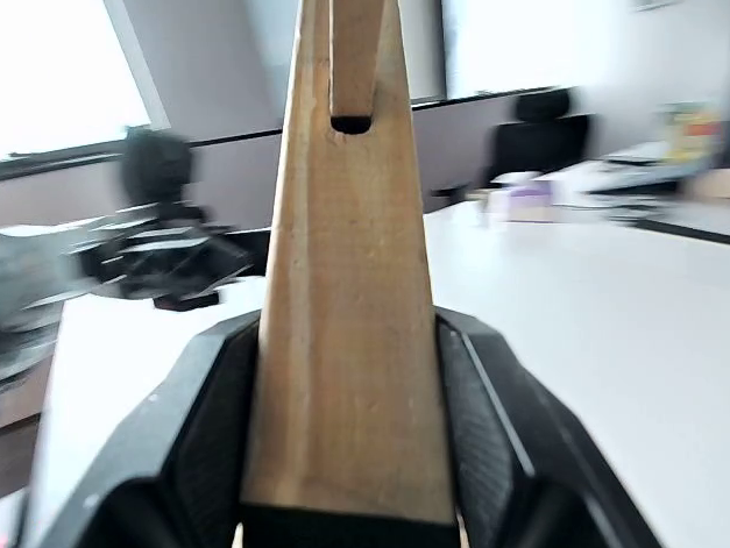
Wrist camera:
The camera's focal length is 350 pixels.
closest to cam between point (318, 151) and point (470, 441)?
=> point (470, 441)
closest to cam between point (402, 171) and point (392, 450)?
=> point (392, 450)
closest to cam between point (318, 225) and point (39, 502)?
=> point (318, 225)
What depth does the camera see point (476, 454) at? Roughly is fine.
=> 6 centimeters
